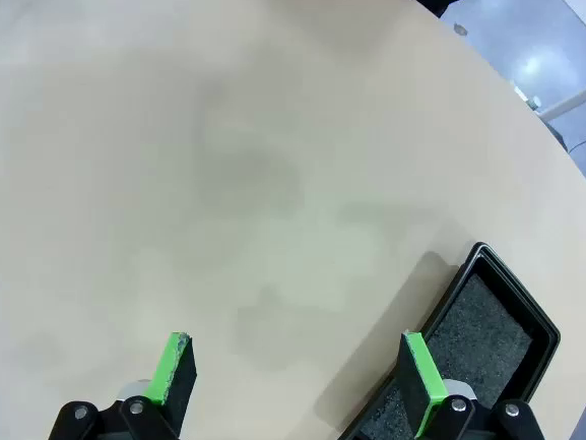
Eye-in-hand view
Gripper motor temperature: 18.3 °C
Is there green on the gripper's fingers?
Yes, there is.
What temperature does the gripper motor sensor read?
18.3 °C
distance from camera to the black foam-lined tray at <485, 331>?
about 26.1cm
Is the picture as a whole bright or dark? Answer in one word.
Bright
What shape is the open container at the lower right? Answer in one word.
Rectangular
